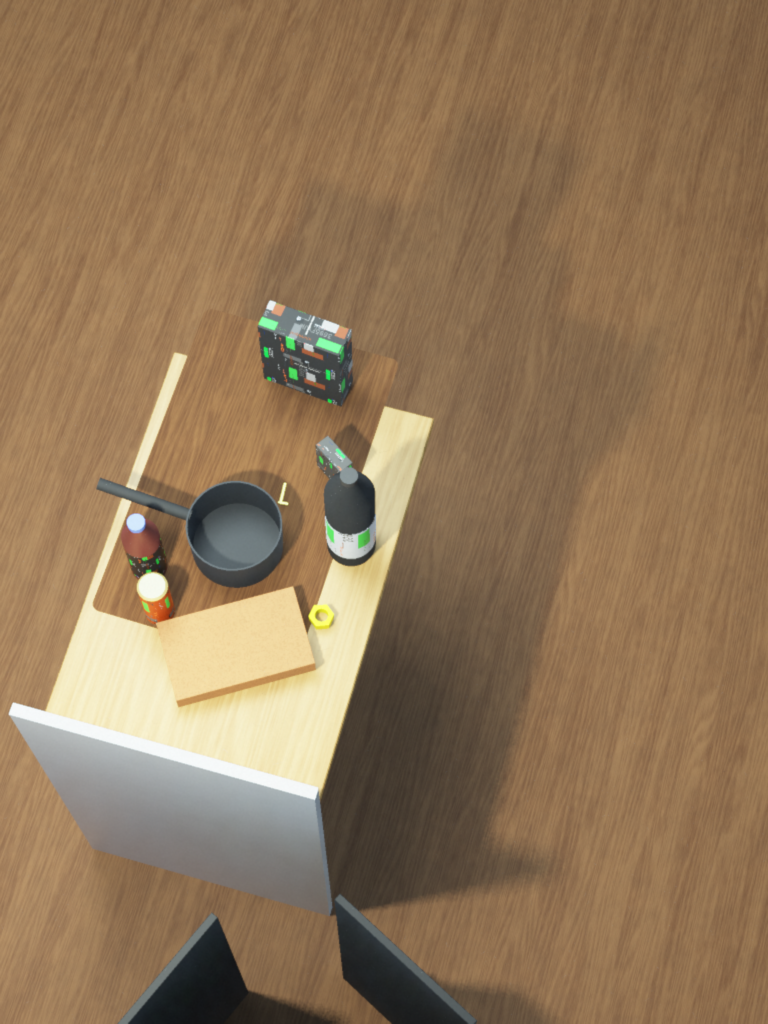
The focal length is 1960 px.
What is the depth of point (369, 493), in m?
3.303
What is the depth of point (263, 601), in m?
3.451
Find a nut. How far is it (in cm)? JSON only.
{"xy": [321, 610], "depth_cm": 347.7}
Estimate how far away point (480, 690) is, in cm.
430.4
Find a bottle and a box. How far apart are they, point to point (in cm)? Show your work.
Bottle: pixel (350, 517), depth ≈ 330.5 cm
Box: pixel (235, 646), depth ≈ 342.0 cm
Offset in the image plane ≈ 30.3 cm
Depth offset = 342.0 - 330.5 = 11.5 cm
Straight-line distance = √(offset in the image plane² + depth offset²) = √(30.3² + 11.5²) = 32.4 cm
